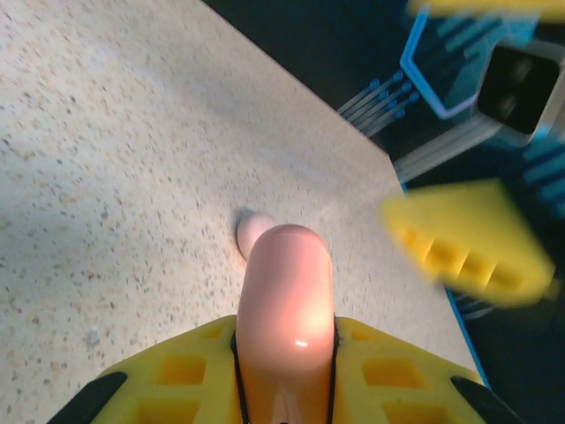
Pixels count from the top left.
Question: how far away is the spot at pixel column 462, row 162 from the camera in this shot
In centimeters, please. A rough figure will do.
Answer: ~77 centimeters

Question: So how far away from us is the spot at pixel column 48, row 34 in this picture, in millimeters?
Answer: ~233 millimeters

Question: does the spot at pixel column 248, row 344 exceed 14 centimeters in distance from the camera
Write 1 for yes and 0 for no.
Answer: 0

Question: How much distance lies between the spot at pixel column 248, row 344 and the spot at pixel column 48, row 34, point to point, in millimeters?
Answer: ~270 millimeters

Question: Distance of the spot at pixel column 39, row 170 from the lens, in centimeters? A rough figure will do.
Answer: ~19 centimeters

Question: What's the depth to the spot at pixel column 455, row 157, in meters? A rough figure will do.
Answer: ~0.79 meters

